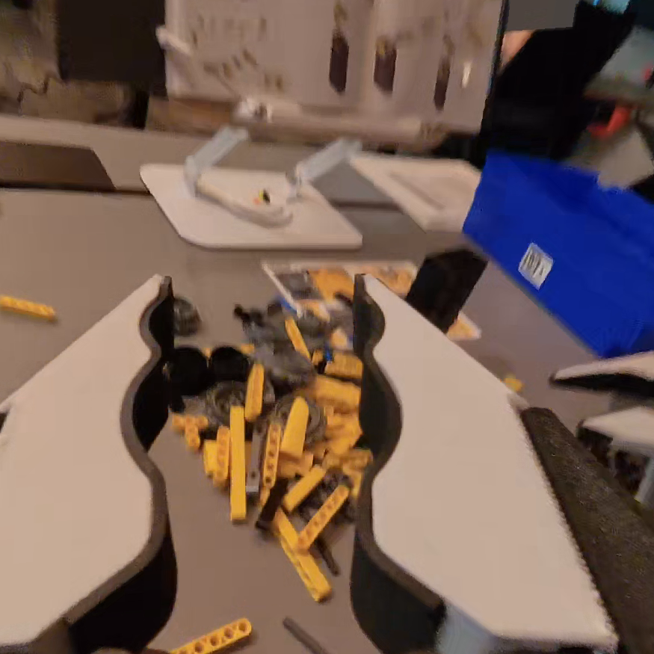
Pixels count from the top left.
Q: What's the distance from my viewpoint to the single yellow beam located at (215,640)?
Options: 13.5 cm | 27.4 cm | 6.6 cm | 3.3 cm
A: 27.4 cm
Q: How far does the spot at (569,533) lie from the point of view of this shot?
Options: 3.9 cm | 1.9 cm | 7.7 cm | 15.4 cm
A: 7.7 cm
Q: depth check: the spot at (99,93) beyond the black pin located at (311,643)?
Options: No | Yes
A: Yes
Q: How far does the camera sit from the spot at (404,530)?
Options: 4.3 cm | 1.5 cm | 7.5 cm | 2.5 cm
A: 7.5 cm
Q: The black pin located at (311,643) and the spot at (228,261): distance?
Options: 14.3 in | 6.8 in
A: 14.3 in
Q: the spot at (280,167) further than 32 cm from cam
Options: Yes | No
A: Yes
